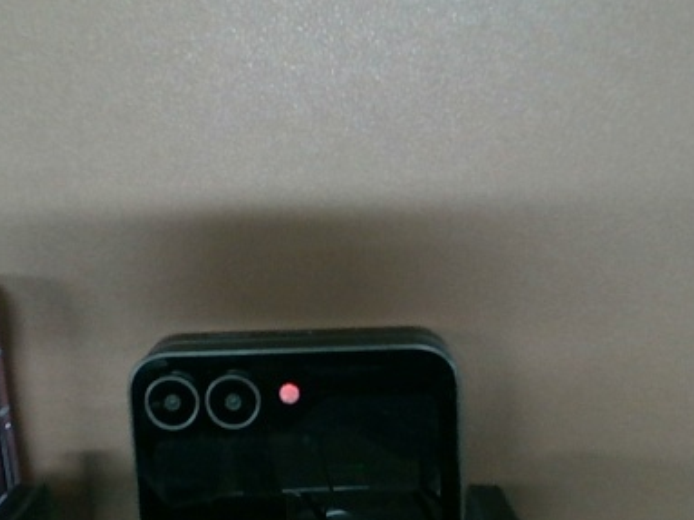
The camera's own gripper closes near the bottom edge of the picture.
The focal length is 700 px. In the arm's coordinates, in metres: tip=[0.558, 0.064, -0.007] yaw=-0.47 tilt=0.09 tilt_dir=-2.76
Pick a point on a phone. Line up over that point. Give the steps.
Phone: pixel (299, 450)
Where the gripper would land: (258, 501)
Error right in the picture ≈ 0.011 m
Error up in the picture ≈ 0.024 m
Picture right, in the arm's axes = (cos(yaw), sin(yaw)) = (cos(-0.47), sin(-0.47)) = (0.892, -0.453)
Picture up, in the arm's axes = (-sin(yaw), cos(yaw)) = (0.453, 0.892)
Move = error right × picture right + error up × picture up = 0.011 × (0.892, -0.453) + 0.024 × (0.453, 0.892) = (0.021, 0.016) m
New position = tip + move = (0.558, 0.064) + (0.021, 0.016) = (0.579, 0.080) m
Distance to move = √(0.021² + 0.016²) = 0.026 m
Lined up before moving (within 0.02 m)? 0.026 ≥ 0.02, so no
